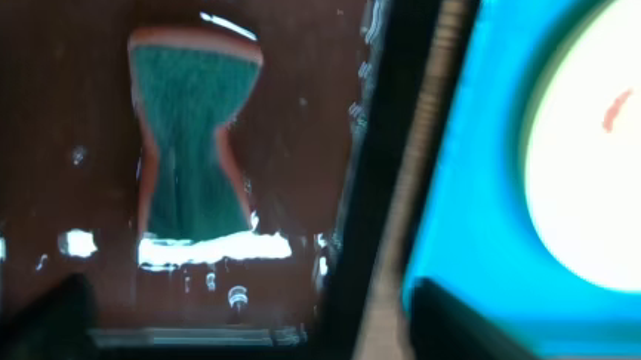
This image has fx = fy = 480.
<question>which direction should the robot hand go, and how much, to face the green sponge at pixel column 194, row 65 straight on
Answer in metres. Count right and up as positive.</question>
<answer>-0.021, +0.011</answer>
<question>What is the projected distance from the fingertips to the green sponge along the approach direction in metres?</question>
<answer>0.110</answer>
